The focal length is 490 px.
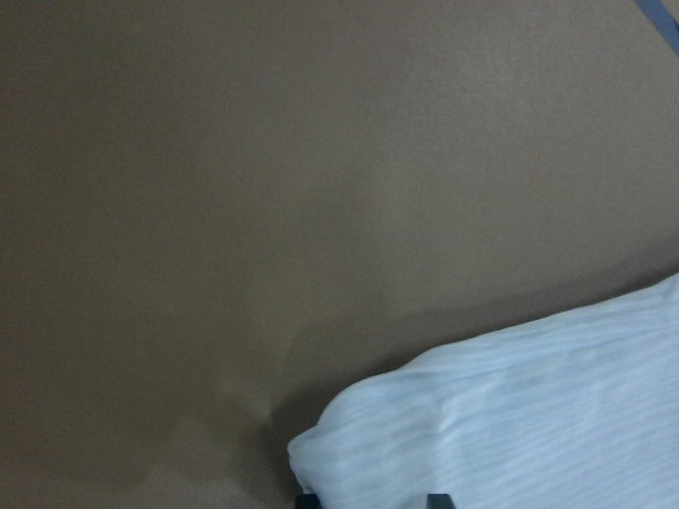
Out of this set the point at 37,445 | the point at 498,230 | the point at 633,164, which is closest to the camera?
the point at 37,445

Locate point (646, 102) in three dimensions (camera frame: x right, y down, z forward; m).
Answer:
(0.128, -0.065, 0.205)

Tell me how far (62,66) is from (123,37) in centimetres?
1.8

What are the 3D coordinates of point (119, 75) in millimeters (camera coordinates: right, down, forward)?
(-61, -50, 136)

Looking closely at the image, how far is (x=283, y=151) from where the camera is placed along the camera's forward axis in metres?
0.154

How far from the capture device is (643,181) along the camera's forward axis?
209mm

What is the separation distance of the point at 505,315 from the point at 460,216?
4.3 cm

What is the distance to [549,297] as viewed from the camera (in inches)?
7.71

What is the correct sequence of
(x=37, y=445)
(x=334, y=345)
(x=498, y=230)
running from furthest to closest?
(x=498, y=230) → (x=334, y=345) → (x=37, y=445)

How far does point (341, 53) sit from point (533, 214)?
0.094 meters

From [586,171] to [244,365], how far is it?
152 mm

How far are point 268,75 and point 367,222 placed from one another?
56 mm

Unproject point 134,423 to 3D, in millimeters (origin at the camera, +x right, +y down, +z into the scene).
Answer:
(-60, 48, 143)

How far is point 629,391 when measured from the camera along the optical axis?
207 mm

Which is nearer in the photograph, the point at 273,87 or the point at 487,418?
the point at 273,87

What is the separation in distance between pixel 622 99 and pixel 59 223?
0.210 m

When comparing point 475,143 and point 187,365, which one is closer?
point 187,365

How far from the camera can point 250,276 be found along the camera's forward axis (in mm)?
153

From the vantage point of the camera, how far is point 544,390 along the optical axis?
190mm

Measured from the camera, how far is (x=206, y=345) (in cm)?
14.9

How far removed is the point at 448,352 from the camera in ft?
0.556

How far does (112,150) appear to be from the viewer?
13.7cm

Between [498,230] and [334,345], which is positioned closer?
[334,345]
